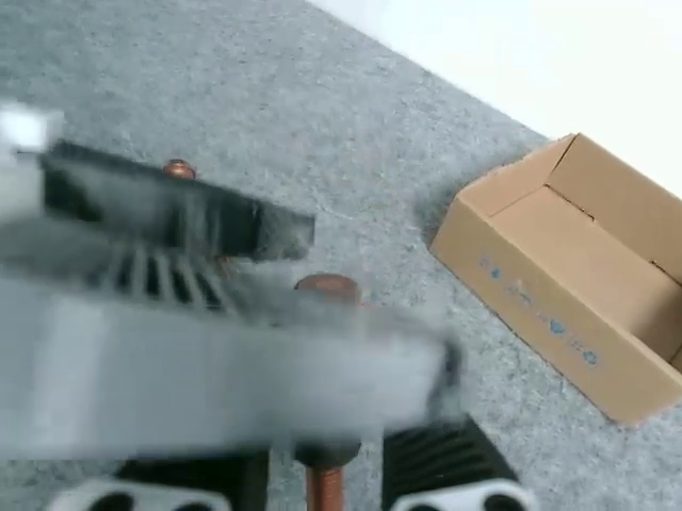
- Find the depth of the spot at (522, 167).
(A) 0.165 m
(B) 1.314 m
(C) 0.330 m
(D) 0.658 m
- (C)
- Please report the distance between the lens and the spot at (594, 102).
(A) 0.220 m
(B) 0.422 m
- (B)
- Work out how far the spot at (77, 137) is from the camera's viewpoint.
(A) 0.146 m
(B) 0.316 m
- (B)
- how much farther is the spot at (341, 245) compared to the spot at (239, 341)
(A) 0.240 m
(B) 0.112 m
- (A)
